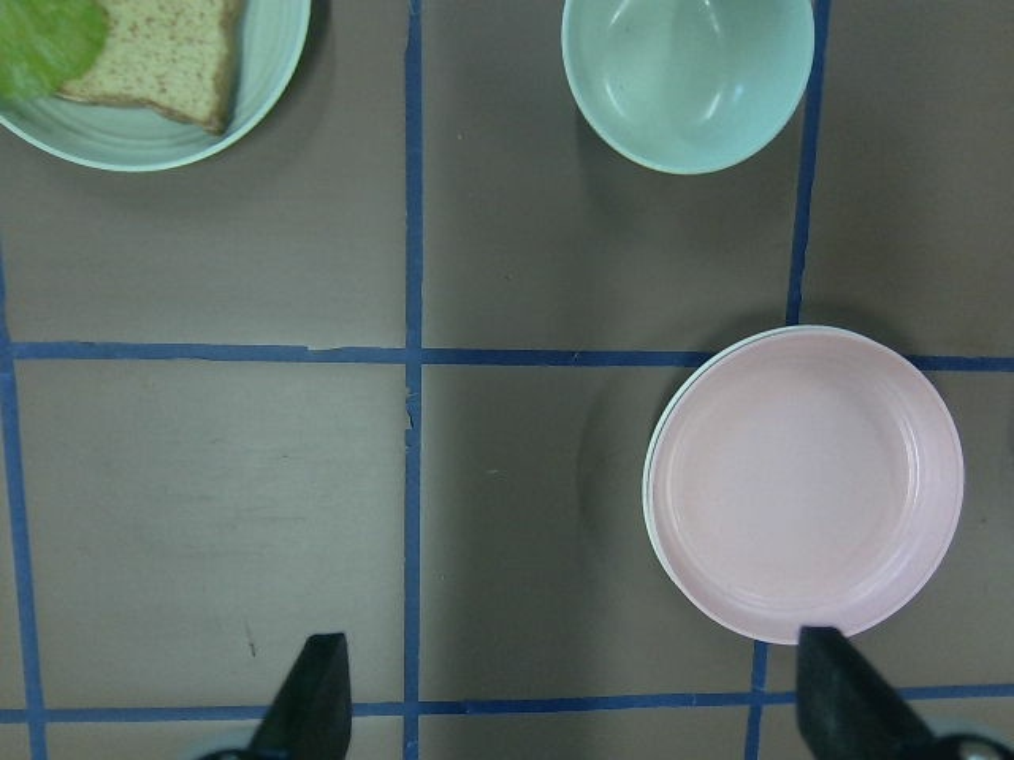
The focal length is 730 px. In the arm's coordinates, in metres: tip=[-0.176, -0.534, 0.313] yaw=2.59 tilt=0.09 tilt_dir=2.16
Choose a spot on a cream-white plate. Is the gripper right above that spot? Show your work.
Cream-white plate: pixel (89, 135)
Where the gripper would land: (488, 400)
Error right in the picture ≈ -0.226 m
Error up in the picture ≈ 0.161 m
Picture right, in the arm's axes = (cos(yaw), sin(yaw)) = (cos(2.59), sin(2.59)) = (-0.852, 0.524)
Picture up, in the arm's axes = (-sin(yaw), cos(yaw)) = (-0.524, -0.852)
Move = error right × picture right + error up × picture up = -0.226 × (-0.852, 0.524) + 0.161 × (-0.524, -0.852) = (0.108, -0.256) m
Target = tip + move = (-0.176, -0.534) + (0.108, -0.256) = (-0.068, -0.790) m
Length of the move = √(0.108² + (-0.256)²) = 0.278 m
Lined up (within 0.02 m)? 0.278 ≥ 0.02, so no
